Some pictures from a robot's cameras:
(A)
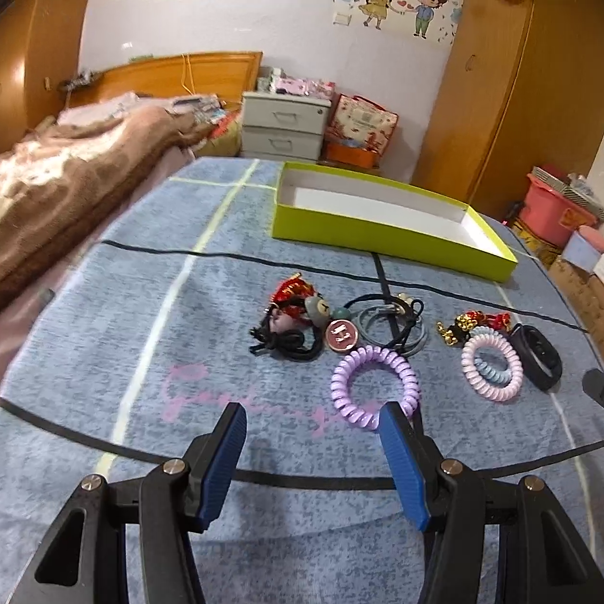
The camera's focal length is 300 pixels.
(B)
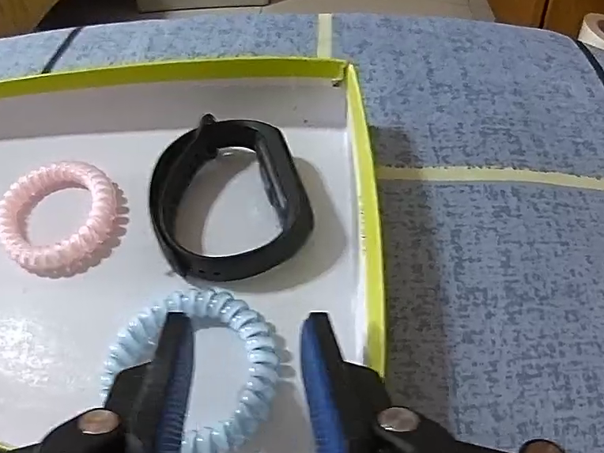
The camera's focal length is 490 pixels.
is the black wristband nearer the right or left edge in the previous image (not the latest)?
Right

